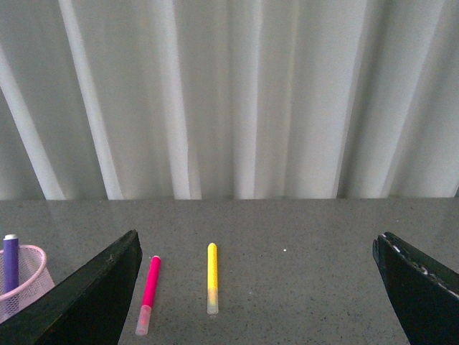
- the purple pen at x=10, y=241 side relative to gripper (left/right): Left
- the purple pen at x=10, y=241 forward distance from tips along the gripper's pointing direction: 16.3cm
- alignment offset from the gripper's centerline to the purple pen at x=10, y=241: 25.6cm to the left and 15.4cm down
